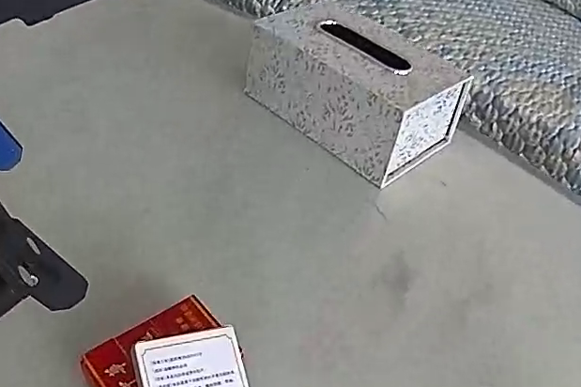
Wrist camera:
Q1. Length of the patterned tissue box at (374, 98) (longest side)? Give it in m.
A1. 0.213 m

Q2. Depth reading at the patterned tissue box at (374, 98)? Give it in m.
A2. 0.462 m

